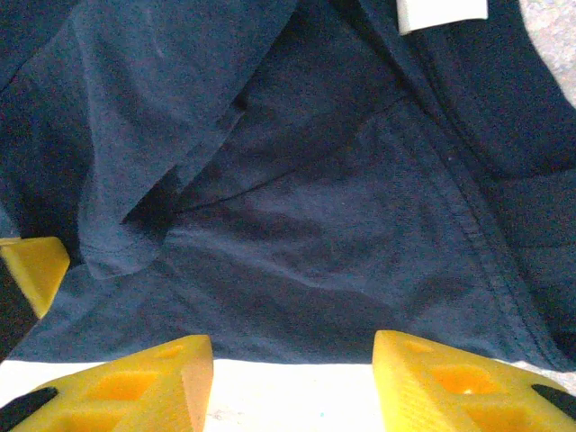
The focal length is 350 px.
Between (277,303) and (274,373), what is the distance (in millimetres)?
43

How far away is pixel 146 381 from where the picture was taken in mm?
70

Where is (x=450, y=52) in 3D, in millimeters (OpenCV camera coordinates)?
(54, -55, 118)

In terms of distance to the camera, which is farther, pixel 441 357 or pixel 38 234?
pixel 38 234

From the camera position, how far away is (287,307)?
0.17 m

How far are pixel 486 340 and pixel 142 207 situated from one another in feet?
0.51

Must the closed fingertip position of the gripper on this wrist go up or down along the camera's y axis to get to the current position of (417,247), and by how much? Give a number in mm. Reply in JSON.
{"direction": "up", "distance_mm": 23}

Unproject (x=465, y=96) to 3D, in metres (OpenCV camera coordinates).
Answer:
(0.061, -0.041, 0.120)

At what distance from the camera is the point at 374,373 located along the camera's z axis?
9.4cm

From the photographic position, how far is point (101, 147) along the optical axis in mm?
132

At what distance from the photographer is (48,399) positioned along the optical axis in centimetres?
6.1

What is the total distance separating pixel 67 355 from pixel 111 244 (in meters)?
0.12

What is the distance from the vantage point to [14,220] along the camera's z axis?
0.622 feet

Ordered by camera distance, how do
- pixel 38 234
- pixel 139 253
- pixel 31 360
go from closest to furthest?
pixel 139 253 → pixel 38 234 → pixel 31 360

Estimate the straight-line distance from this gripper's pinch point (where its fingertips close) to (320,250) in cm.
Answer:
6.2

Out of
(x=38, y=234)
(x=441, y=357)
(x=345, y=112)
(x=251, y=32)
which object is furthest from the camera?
(x=38, y=234)

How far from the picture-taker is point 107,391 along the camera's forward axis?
2.74 inches

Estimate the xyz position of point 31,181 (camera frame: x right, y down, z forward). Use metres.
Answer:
(-0.143, -0.020, 0.194)

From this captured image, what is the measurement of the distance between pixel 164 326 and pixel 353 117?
5.90 inches

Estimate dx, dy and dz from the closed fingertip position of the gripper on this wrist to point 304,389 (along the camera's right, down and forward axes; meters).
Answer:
(0.007, 0.053, 0.086)

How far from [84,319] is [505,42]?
25.5cm

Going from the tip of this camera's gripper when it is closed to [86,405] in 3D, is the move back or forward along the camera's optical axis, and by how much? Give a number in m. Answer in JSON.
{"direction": "back", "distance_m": 0.034}

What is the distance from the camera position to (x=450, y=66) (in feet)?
0.39

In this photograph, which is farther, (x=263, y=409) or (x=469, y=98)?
(x=263, y=409)

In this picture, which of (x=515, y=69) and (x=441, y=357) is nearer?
(x=441, y=357)

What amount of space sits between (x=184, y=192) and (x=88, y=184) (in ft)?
0.15

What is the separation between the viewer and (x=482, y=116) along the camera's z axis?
120 mm
